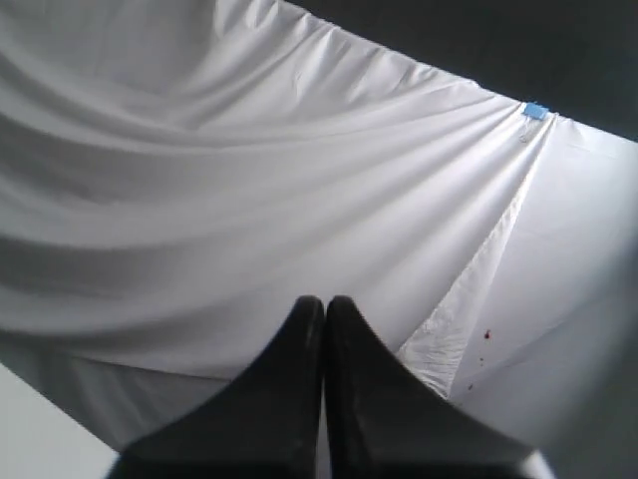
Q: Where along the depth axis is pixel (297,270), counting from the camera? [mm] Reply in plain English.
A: Relative to the camera, pixel (297,270) sits at a depth of 1280 millimeters.
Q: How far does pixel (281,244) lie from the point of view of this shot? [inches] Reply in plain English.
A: The range from the camera to pixel (281,244) is 50.7 inches.
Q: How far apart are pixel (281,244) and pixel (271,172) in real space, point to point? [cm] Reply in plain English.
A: distance from pixel (281,244) to pixel (271,172) is roughly 19.3 centimeters
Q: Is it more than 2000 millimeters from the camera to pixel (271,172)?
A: no
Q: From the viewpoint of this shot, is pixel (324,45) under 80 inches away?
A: yes
